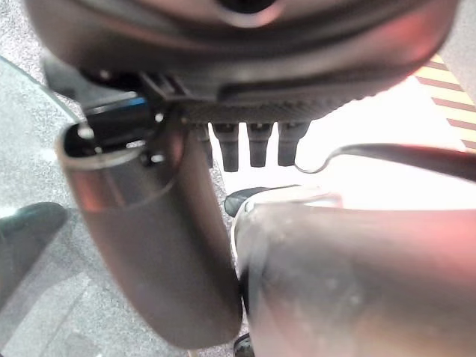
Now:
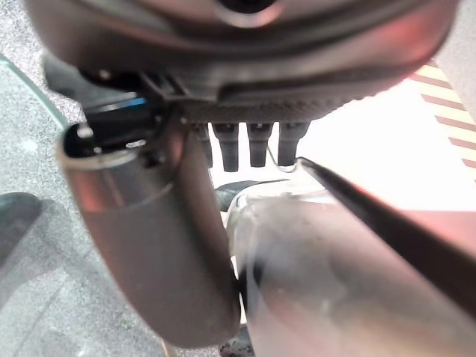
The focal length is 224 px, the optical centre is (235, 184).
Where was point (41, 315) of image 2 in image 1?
[65, 318]
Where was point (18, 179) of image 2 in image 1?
[44, 190]
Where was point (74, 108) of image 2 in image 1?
hidden
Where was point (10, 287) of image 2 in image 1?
[36, 291]
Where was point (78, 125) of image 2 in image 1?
on the gripper
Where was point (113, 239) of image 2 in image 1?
on the gripper
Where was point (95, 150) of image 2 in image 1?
on the gripper
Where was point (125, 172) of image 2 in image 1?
on the gripper
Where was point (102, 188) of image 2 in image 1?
on the gripper
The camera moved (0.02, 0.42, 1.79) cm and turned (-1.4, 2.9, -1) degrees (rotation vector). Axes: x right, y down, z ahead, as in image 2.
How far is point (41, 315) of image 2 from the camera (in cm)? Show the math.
In image 1: (65, 318)
Lens distortion: small
Without the rotation = (65, 318) rotated by (1.4, -2.9, 1) degrees = (47, 313)
Disparity in x = 47 - 41 = 6 px, too small to triangulate
Depth ~ 50.1 cm
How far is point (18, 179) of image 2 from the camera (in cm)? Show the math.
In image 1: (44, 190)
Lens distortion: small
Without the rotation = (44, 190) rotated by (1.4, -2.9, 1) degrees = (24, 181)
Disparity in x = 24 - 18 = 6 px, too small to triangulate
Depth ~ 51.5 cm
